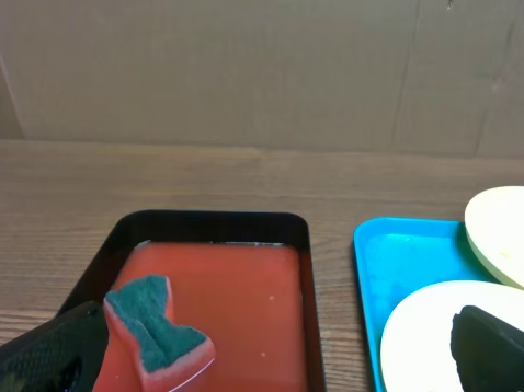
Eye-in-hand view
jaw alignment to the sponge (inches): left: 2.9; down: 5.0
the sponge z distance from camera (inches): 9.5
